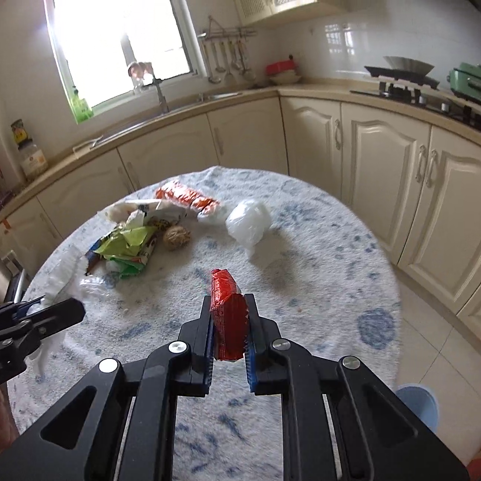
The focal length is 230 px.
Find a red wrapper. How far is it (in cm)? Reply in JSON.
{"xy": [228, 303], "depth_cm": 9.3}
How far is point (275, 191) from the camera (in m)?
0.341
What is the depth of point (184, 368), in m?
0.073
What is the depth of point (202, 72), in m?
1.252
